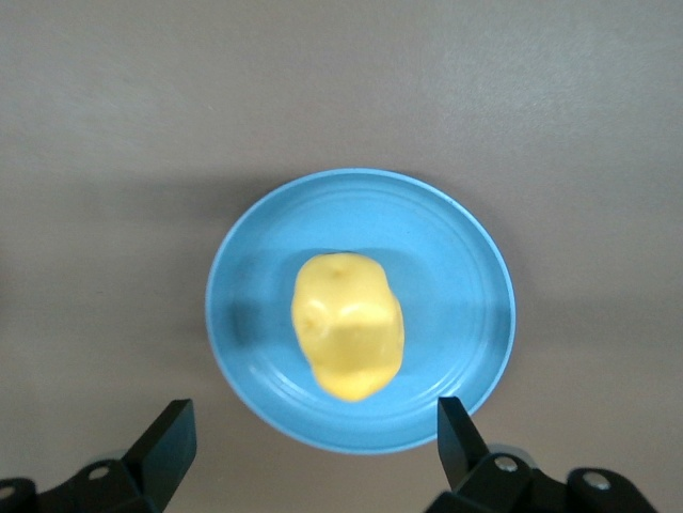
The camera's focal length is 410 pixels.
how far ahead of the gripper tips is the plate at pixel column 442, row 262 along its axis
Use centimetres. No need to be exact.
11 centimetres.
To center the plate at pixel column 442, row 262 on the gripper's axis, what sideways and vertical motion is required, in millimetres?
Right 76 millimetres and up 44 millimetres.
